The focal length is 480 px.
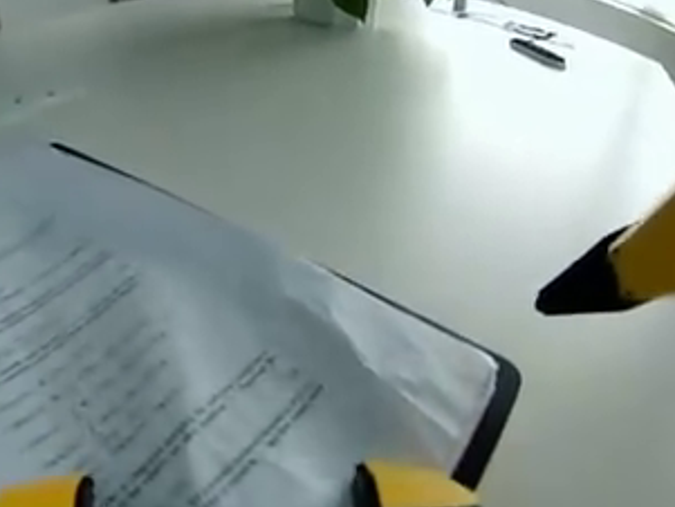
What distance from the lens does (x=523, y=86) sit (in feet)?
1.70

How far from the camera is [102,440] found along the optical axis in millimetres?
116

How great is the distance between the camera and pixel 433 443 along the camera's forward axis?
5.24 inches

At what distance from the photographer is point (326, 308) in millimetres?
171

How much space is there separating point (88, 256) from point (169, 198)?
0.06 m

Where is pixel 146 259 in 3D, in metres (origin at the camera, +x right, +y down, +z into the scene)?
(-0.079, 0.002, 0.186)

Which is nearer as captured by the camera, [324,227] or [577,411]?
[577,411]

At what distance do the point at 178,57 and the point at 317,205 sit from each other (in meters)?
0.34

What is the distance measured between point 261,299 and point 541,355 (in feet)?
0.38

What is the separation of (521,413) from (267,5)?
0.87 metres

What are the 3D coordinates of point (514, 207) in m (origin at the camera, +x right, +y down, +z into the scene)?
(0.109, -0.027, 0.274)

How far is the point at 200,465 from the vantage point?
0.383ft

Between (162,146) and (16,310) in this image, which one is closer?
(16,310)

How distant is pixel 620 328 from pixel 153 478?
0.686 feet

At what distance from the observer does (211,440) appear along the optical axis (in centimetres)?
12.4

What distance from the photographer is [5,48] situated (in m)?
0.56

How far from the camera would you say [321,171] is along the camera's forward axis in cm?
27.8

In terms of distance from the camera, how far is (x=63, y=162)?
254 millimetres

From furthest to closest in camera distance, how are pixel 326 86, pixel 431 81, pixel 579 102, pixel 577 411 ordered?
pixel 579 102
pixel 431 81
pixel 326 86
pixel 577 411

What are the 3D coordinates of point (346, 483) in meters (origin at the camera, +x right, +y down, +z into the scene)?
(0.005, 0.062, 0.120)

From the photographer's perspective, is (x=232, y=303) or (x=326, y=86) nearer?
(x=232, y=303)

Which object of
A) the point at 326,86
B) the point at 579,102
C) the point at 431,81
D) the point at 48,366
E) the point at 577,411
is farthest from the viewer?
the point at 579,102

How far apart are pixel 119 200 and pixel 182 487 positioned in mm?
161
